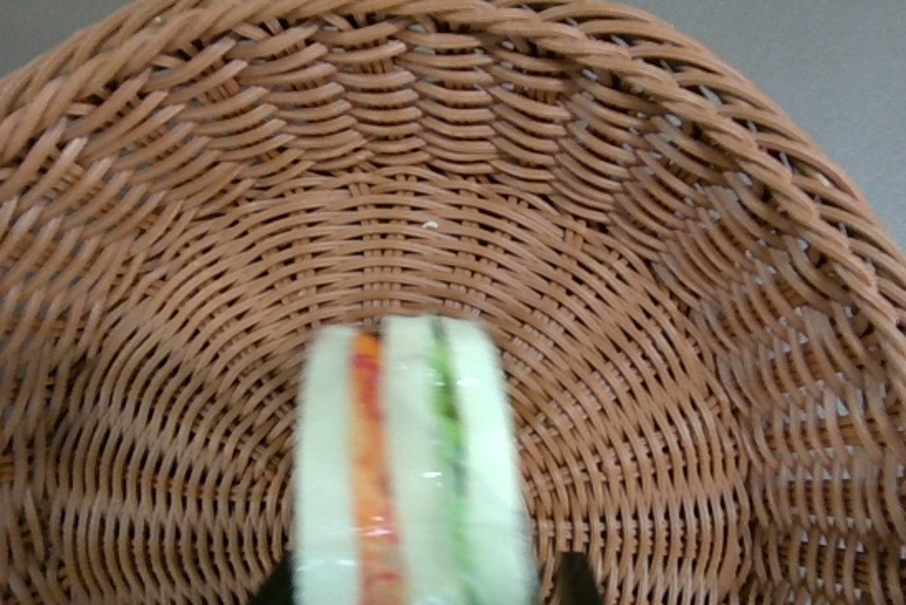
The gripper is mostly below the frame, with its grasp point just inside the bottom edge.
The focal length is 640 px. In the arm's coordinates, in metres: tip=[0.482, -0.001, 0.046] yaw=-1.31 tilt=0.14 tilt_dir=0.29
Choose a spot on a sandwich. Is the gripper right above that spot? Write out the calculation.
Sandwich: pixel (418, 551)
Spot straight below the gripper: (440, 580)
Gap right in the picture ~ -0.001 m
Gap up in the picture ~ 0.019 m
Picture right, in the arm's axes = (cos(yaw), sin(yaw)) = (cos(-1.31), sin(-1.31)) = (0.258, -0.966)
Picture up, in the arm's axes = (-sin(yaw), cos(yaw)) = (0.966, 0.258)
Move = gap right * picture right + gap up * picture up = -0.001 * (0.258, -0.966) + 0.019 * (0.966, 0.258) = (0.018, 0.006) m
Target = tip + move = (0.482, -0.001) + (0.018, 0.006) = (0.500, 0.005) m
Length of the move = sqrt(0.018**2 + 0.006**2) = 0.019 m
Lined up (within 0.02 m)? 0.019 < 0.02, so yes
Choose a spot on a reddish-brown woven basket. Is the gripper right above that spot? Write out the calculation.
Reddish-brown woven basket: pixel (734, 383)
Spot straight below the gripper: (440, 580)
Gap right in the picture ~ 0.084 m
Gap up in the picture ~ 0.048 m
Picture right, in the arm's axes = (cos(yaw), sin(yaw)) = (cos(-1.31), sin(-1.31)) = (0.258, -0.966)
Picture up, in the arm's axes = (-sin(yaw), cos(yaw)) = (0.966, 0.258)
Move = gap right * picture right + gap up * picture up = 0.084 * (0.258, -0.966) + 0.048 * (0.966, 0.258) = (0.068, -0.069) m
Target = tip + move = (0.482, -0.001) + (0.068, -0.069) = (0.550, -0.070) m
Length of the move = sqrt(0.068**2 + (-0.069)**2) = 0.097 m
Lined up (within 0.02 m)? 0.097 >= 0.02, so no
